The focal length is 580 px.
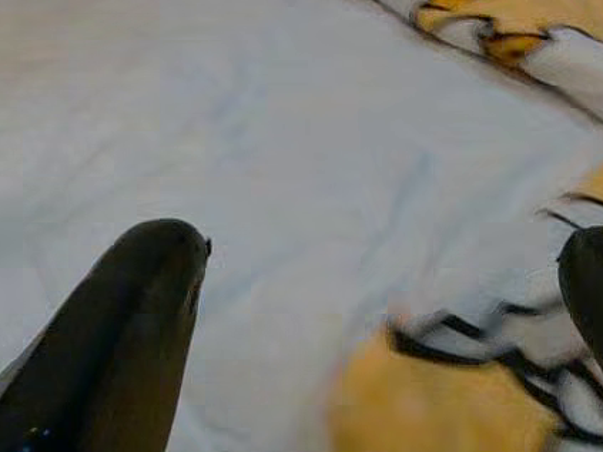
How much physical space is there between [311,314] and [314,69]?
0.260m

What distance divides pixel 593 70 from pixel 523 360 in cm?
23.8

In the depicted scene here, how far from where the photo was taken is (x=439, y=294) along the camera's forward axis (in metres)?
0.247

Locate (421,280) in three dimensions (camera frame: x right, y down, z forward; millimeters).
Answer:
(56, 25, 268)

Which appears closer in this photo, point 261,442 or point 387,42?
point 261,442

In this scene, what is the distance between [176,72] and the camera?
47.8 centimetres

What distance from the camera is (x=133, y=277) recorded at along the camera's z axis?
7.9 cm

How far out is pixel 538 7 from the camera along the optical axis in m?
0.432

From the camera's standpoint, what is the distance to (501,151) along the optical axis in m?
0.345

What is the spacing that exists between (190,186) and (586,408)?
9.36 inches

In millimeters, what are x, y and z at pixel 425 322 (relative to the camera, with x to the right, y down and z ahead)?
(50, 39, 233)

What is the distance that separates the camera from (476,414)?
8.21 inches

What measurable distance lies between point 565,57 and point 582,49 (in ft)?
0.042

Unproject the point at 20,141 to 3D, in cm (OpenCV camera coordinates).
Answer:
(-19.0, -5.8, 40.4)

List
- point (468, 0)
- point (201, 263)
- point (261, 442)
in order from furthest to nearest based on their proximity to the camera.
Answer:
point (468, 0) > point (261, 442) > point (201, 263)

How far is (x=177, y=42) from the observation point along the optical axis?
0.532 m

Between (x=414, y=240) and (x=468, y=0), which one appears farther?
(x=468, y=0)

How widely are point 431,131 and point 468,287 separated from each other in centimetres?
15.3

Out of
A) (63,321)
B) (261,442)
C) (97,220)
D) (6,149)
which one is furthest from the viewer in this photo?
(6,149)

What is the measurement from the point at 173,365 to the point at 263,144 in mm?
298

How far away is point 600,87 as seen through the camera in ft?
1.167

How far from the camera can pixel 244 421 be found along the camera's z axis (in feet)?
0.798

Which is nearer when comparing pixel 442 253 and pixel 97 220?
pixel 442 253
